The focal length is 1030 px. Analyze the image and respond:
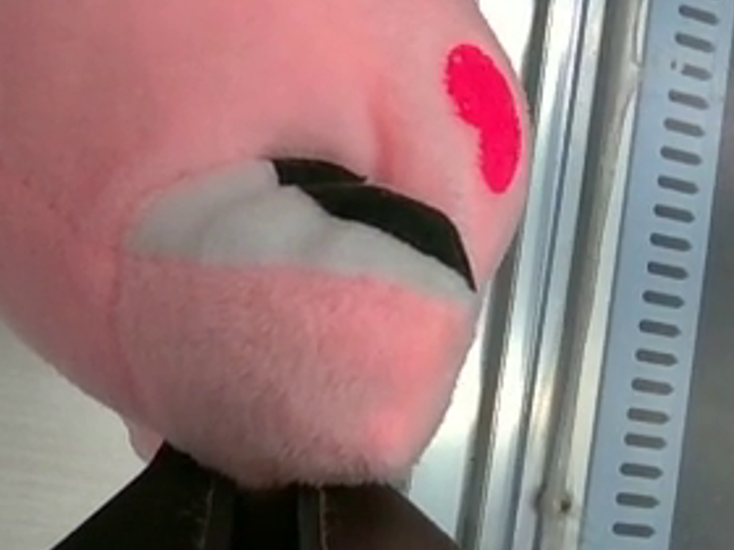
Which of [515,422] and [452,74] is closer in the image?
[452,74]

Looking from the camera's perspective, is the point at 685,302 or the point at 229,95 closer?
the point at 229,95

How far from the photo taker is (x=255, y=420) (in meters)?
0.100

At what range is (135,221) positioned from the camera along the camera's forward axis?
0.103 meters

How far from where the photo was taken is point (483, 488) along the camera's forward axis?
0.368 metres

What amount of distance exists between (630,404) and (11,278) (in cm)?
31.7

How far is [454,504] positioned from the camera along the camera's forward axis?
36.5 centimetres

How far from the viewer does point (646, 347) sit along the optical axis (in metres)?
0.397

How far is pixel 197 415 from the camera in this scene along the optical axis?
0.103 m

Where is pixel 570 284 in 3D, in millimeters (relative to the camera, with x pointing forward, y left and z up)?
(385, -73, -4)

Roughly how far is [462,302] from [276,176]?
2.4 cm

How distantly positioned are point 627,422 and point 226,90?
1.038ft

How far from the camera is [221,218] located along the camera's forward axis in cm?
10.2

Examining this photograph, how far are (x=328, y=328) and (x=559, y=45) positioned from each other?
0.309 m

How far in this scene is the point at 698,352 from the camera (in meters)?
0.407

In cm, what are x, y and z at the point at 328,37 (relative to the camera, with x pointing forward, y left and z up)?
(11.1, 0.4, 2.6)

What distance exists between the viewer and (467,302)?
112 mm

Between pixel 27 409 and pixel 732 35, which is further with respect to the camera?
pixel 732 35

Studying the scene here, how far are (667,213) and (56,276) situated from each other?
0.330 meters

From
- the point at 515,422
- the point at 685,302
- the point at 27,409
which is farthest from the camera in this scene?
the point at 685,302

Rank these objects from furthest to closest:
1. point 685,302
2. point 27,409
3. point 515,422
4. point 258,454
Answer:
point 685,302 → point 515,422 → point 27,409 → point 258,454

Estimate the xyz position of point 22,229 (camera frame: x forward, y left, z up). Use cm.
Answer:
(10.7, 3.7, 0.5)

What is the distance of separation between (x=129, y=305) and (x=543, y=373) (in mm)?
292
